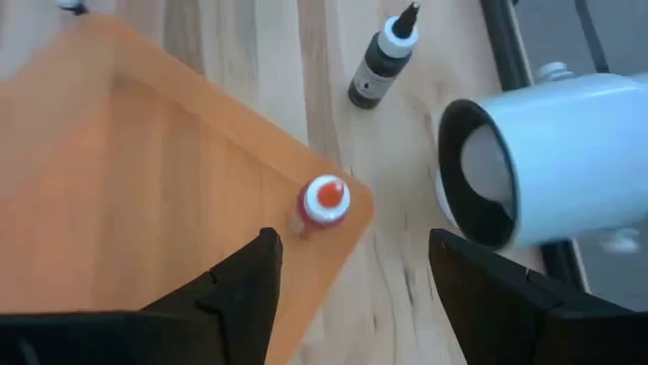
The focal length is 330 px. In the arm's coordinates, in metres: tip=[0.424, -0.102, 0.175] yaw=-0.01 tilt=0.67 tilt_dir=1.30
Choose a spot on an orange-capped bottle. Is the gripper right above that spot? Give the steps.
Orange-capped bottle: at (324, 204)
Going straight down, the gripper lands at: (295, 263)
Offset right in the picture ≈ 0.006 m
Offset up in the picture ≈ 0.030 m
Picture right, in the arm's axes = (cos(yaw), sin(yaw)) = (cos(-0.01), sin(-0.01)) = (1.000, -0.010)
Picture up, in the arm's axes = (-sin(yaw), cos(yaw)) = (0.010, 1.000)
Move = offset right × picture right + offset up × picture up = 0.006 × (1.000, -0.010) + 0.030 × (0.010, 1.000) = (0.006, 0.030) m
Goal = tip + move = (0.424, -0.102) + (0.006, 0.030) = (0.430, -0.072) m
Distance to move = √(0.006² + 0.030²) = 0.031 m
Lined up (within 0.02 m)? 0.031 ≥ 0.02, so no
